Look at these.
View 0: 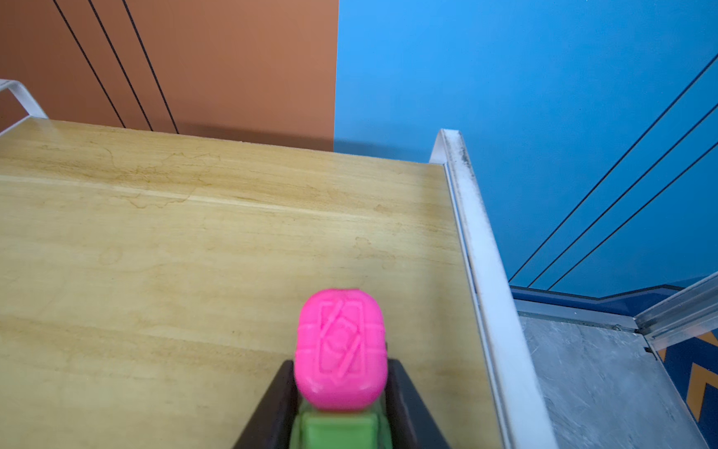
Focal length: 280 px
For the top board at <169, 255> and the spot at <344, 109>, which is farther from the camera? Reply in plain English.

Ranking the top board at <169, 255> and the spot at <344, 109> by depth, the farther comes out as the spot at <344, 109>.

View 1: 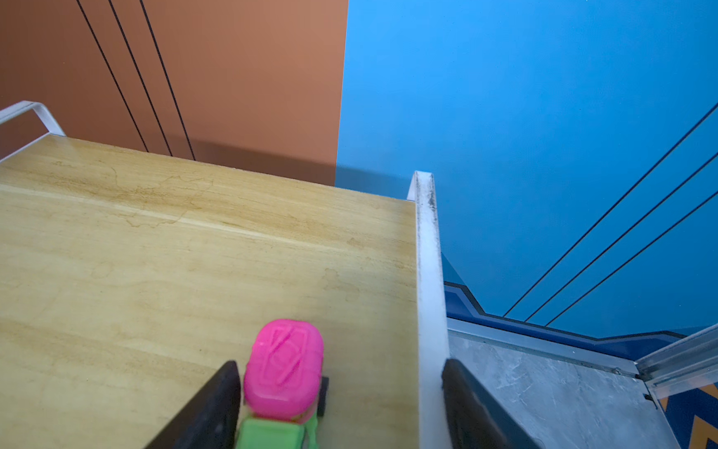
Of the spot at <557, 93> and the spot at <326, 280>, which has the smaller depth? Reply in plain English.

Between the spot at <326, 280> and the spot at <557, 93>, the nearer to the camera turns out to be the spot at <326, 280>.

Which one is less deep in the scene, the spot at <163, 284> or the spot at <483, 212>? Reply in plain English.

Out of the spot at <163, 284> and the spot at <483, 212>, closest to the camera is the spot at <163, 284>.

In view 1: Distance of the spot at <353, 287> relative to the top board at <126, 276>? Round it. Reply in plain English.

Between the top board at <126, 276> and the spot at <353, 287>, the distance is 12 centimetres.

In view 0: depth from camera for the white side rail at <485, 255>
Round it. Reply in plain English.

From where the picture was taken, the white side rail at <485, 255> is about 11 centimetres away.

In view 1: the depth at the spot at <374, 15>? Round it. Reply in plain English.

The distance between the camera and the spot at <374, 15> comes out to 23 centimetres.

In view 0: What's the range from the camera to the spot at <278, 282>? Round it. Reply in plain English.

From the lens, the spot at <278, 282> is about 12 centimetres away.

